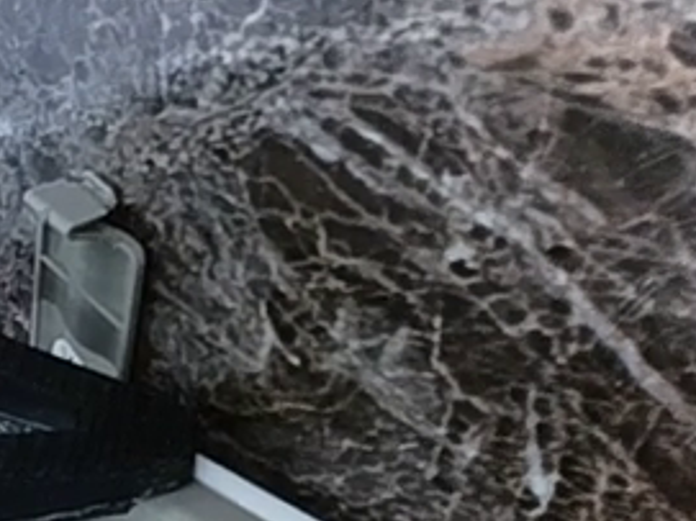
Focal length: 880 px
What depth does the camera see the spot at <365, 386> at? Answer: 10.0 cm
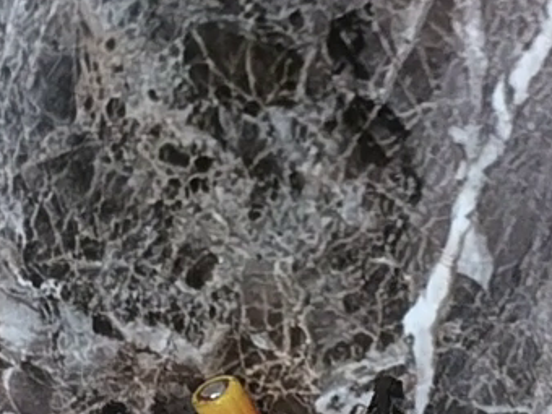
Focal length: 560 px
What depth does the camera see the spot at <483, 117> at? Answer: 10.9 cm
